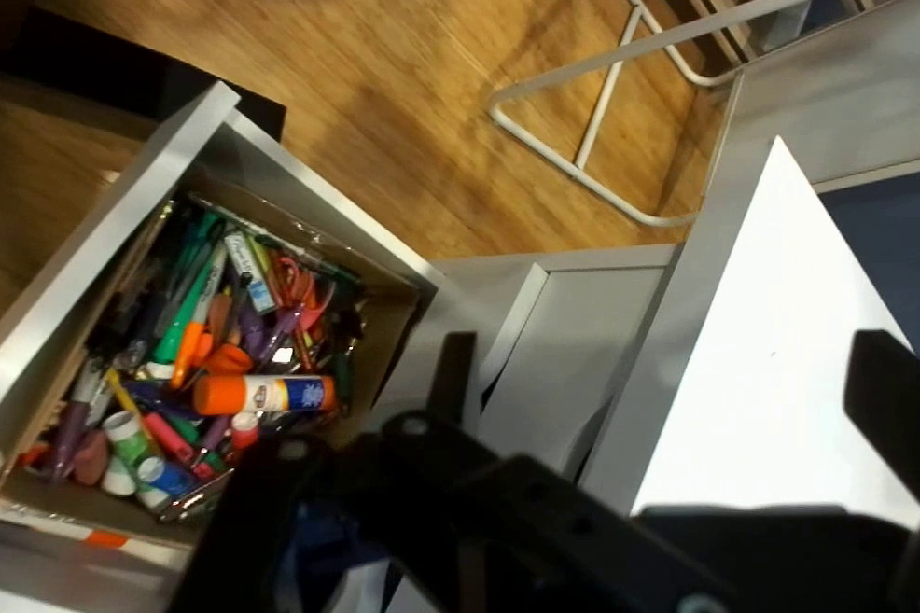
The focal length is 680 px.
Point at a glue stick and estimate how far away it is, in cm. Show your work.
Pixel: (227, 395)
Edges: (193, 396), (333, 392)
Apparent span = sqrt((333 - 193)^2 + (396 - 392)^2) = 140 px
True span: about 9.7 cm
Depth = focal length * true span / apparent span = 680 * 9.7 / 140 = 47.1 cm
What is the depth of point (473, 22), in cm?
116.1
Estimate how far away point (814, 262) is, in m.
0.415
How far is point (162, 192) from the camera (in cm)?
41.6
